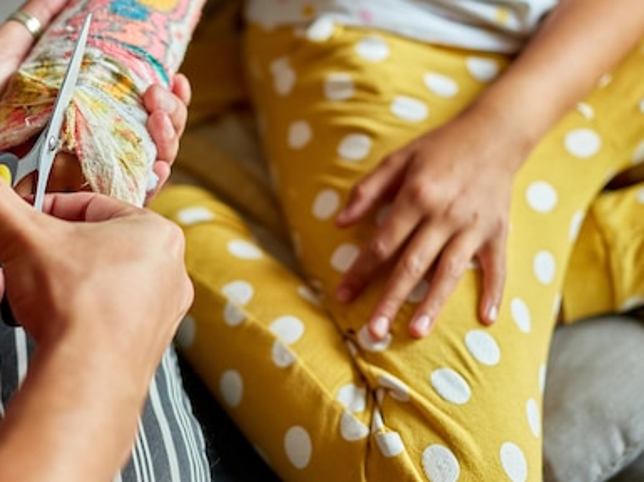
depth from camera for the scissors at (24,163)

about 70.8 cm

